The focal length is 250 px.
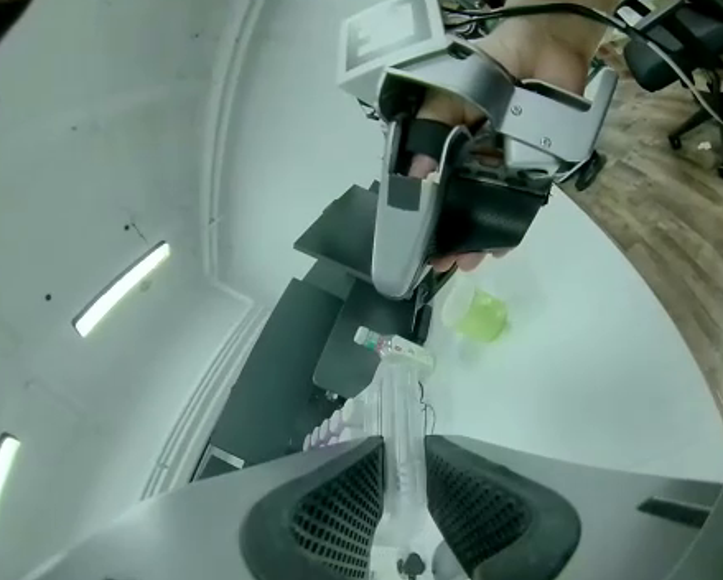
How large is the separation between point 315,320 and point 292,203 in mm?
2352

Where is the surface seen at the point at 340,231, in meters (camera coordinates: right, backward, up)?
(-0.063, -0.714, 0.168)

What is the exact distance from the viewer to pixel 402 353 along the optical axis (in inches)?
21.67

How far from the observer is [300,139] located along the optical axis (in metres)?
2.368

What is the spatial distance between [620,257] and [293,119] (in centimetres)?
282.0

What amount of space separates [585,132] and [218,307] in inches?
159.57

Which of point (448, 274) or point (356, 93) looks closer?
point (356, 93)

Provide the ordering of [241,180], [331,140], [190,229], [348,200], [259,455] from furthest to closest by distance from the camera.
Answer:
[190,229] > [241,180] > [331,140] > [348,200] > [259,455]

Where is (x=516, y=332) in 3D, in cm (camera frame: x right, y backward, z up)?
(25.4, -35.5, -6.7)

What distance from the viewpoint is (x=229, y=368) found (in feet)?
10.461

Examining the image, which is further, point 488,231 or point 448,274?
point 448,274

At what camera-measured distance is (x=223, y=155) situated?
98.77 inches

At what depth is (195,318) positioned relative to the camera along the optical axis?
321.7cm

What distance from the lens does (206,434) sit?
2.757m

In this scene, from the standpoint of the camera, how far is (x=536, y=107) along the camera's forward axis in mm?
88

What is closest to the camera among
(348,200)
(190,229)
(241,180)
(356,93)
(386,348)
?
(356,93)

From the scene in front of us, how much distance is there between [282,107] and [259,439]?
277.3 centimetres

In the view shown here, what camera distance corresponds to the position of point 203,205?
2.811m

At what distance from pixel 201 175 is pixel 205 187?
0.454ft

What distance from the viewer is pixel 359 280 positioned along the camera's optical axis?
0.816 metres

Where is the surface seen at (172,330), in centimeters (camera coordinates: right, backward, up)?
(-256.8, -298.7, -48.7)

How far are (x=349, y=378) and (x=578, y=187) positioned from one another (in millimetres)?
1855

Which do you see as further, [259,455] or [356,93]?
[259,455]
